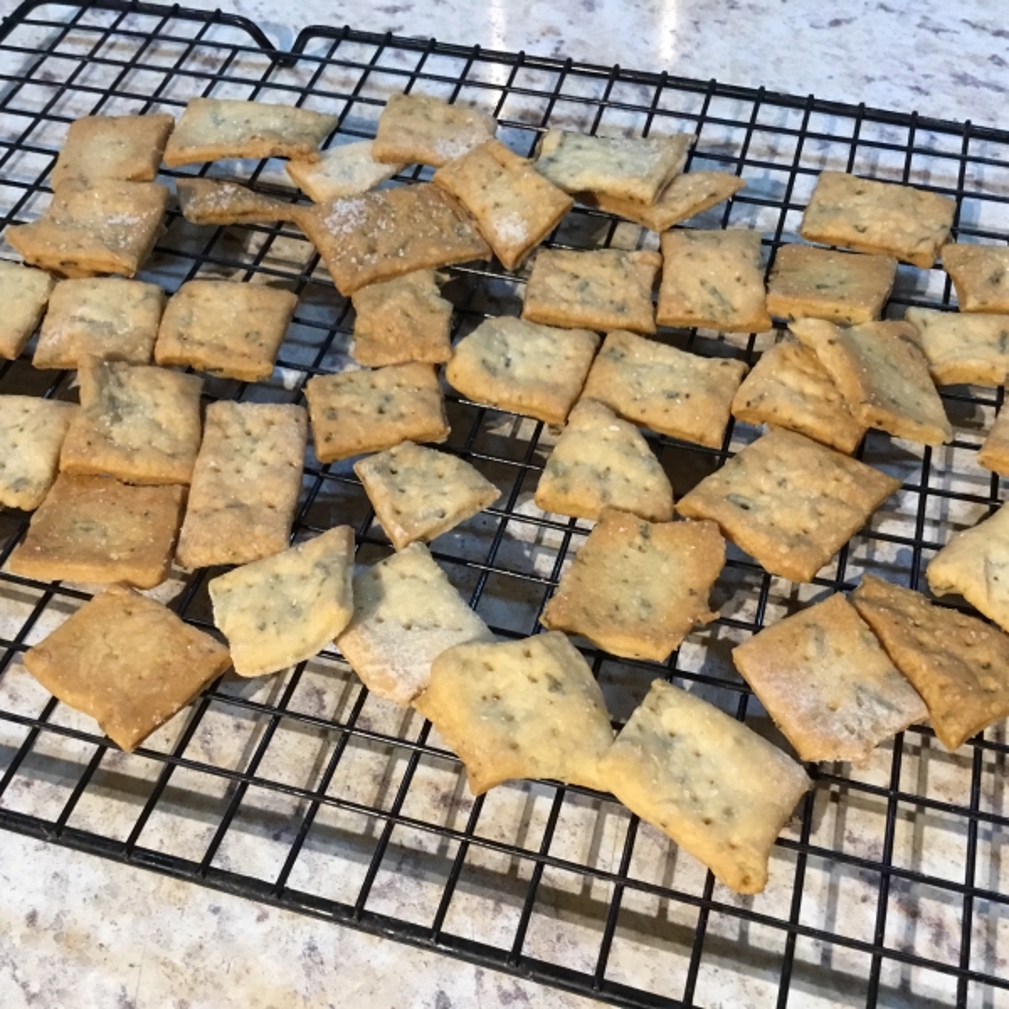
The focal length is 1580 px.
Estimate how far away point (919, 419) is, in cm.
36.3
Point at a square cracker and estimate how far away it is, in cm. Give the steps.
Location: (789, 501)
Endpoints: (676, 505), (898, 486)
Apparent size = sqrt((898 - 676)^2 + (505 - 486)^2) = 223 px
Actual size: about 5.0 cm
Depth = focal length * actual size / apparent size = 1580 * 5.0 / 223 = 35.4 cm
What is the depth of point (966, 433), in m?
0.39
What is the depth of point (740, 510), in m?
0.35
